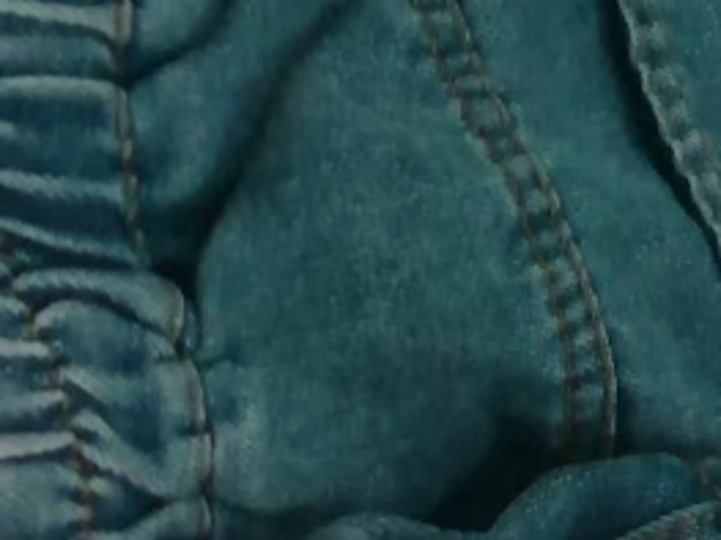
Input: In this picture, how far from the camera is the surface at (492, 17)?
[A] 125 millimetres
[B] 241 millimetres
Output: [B]
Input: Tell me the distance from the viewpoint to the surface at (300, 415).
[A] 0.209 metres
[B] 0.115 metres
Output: [A]
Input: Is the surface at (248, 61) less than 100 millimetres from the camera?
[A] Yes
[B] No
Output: [B]
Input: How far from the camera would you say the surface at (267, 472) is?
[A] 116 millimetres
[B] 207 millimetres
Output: [B]
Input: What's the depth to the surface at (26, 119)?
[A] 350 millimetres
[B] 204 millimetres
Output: [B]
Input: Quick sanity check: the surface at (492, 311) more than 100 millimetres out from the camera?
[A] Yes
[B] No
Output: [A]
